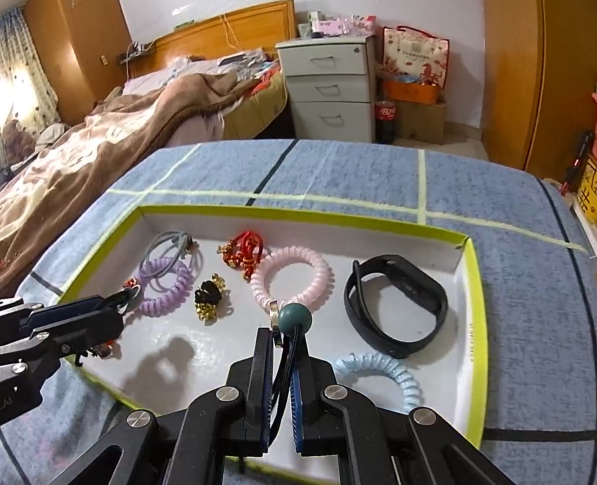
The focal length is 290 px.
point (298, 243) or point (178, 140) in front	point (298, 243)
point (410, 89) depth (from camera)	121 cm
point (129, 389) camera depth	14 cm
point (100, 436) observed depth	12 cm
